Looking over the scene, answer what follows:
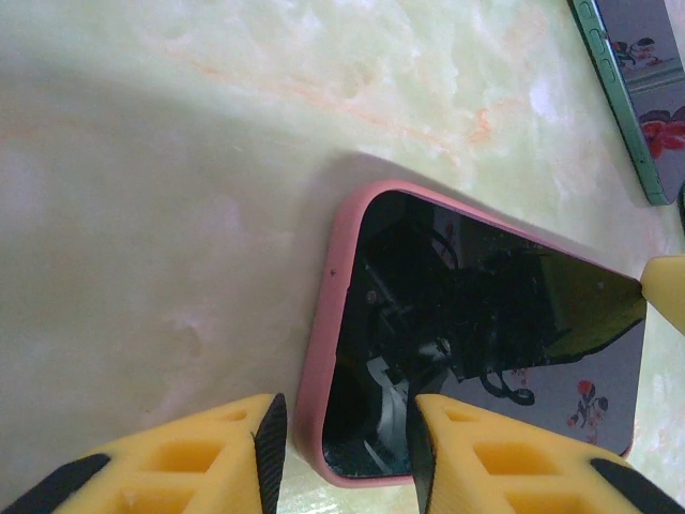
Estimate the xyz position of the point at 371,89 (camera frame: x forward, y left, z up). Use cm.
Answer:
(11.6, -0.8, 4.6)

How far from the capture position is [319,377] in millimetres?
95

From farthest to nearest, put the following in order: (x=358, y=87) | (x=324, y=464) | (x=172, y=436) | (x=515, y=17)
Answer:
(x=515, y=17) > (x=358, y=87) > (x=324, y=464) > (x=172, y=436)

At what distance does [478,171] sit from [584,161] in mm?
73

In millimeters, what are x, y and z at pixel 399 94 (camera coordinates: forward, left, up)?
(122, -17, 47)

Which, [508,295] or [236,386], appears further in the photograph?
[508,295]

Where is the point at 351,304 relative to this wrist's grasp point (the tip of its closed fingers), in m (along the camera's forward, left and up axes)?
(0.003, -0.001, 0.019)

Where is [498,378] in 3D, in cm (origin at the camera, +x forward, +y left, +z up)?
(12.6, -4.7, -3.7)

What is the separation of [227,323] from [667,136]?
0.780 feet

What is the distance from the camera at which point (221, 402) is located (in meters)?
0.090

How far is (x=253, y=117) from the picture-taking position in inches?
3.80

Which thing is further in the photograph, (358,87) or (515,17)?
(515,17)

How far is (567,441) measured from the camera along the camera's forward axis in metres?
0.068

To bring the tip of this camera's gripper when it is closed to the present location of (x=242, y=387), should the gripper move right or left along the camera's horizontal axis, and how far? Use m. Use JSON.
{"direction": "left", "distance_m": 0.023}

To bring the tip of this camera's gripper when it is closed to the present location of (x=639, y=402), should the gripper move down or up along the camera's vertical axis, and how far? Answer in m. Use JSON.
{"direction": "down", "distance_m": 0.042}

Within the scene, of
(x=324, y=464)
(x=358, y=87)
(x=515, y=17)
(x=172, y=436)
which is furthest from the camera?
(x=515, y=17)

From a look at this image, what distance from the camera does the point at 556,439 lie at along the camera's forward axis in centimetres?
6.9

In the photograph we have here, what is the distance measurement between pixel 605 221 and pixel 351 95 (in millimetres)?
144

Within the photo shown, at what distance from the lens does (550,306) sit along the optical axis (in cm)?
14.0

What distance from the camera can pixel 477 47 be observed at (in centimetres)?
14.3

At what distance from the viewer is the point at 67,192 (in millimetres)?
76

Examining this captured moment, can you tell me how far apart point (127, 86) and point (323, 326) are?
6.5cm

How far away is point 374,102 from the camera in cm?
11.7

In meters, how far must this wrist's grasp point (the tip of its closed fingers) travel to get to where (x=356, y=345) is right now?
0.010

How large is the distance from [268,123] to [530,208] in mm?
107

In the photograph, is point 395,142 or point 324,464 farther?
point 395,142

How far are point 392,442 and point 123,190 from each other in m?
0.084
